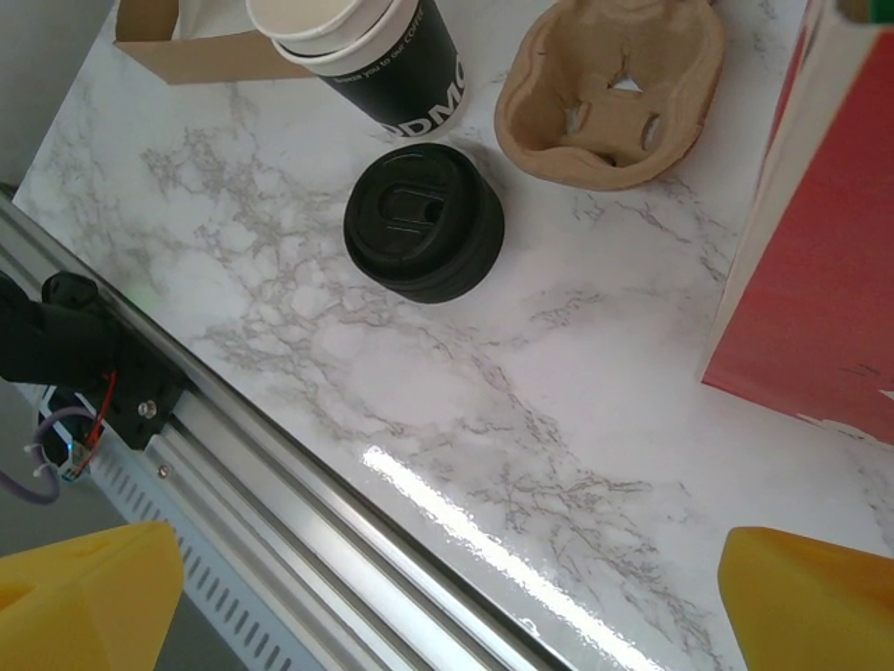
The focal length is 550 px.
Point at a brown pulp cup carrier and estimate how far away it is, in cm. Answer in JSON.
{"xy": [609, 84], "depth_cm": 31.8}
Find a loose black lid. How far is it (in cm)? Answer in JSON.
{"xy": [425, 224], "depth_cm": 30.1}
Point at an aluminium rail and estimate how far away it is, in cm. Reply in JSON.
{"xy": [280, 477], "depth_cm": 37.0}
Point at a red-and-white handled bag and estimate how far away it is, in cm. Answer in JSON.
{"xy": [824, 278], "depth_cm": 8.6}
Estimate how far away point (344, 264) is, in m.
0.379
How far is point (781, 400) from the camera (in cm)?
22.1
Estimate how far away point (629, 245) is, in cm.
30.3
